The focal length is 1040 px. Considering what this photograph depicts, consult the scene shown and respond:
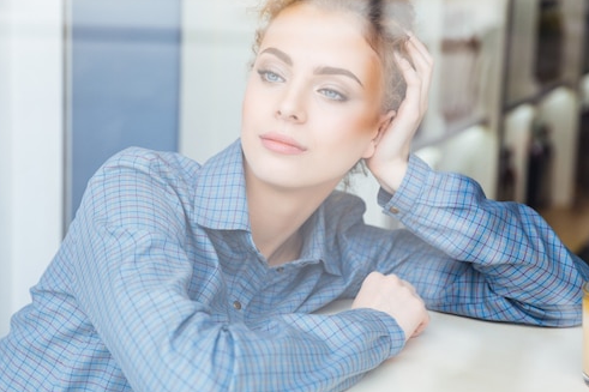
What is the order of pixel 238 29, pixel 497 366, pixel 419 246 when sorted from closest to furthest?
pixel 497 366
pixel 419 246
pixel 238 29

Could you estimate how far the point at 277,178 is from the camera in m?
1.28

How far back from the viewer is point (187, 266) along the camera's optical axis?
42.7 inches

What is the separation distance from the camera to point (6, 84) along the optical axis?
1.81m

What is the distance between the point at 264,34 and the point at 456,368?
0.53 meters

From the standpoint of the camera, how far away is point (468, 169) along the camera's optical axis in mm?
1943

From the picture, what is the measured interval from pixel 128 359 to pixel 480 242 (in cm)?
52

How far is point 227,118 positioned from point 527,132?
57cm

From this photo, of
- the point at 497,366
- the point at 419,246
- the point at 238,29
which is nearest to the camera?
the point at 497,366

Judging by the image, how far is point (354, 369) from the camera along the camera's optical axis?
105 cm

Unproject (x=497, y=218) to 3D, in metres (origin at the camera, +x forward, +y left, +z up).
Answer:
(1.35, -0.26, -0.03)

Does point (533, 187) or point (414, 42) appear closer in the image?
point (414, 42)

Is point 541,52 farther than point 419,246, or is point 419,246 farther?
point 541,52

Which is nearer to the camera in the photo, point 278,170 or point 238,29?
point 278,170

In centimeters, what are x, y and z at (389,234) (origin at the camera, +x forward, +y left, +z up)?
(145, -13, -5)

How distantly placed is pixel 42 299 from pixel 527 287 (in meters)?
0.61

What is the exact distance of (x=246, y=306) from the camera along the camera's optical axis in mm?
1314

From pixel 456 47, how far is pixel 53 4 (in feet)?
2.47

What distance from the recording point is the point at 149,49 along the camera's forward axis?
190 cm

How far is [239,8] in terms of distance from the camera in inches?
72.8

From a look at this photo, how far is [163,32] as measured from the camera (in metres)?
1.90

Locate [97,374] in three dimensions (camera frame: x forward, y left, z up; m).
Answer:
(1.21, 0.23, -0.21)

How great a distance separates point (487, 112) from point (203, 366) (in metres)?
1.20
